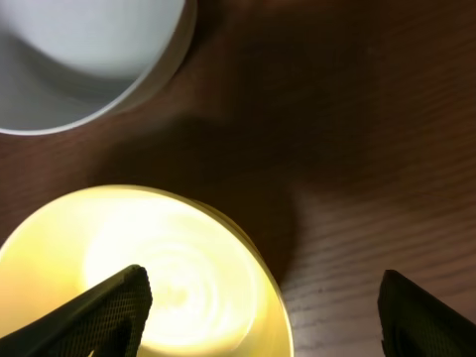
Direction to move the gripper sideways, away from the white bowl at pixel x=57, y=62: right.
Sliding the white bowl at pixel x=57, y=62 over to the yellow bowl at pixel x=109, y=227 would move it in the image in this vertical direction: down.
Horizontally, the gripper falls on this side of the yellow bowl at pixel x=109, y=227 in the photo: right
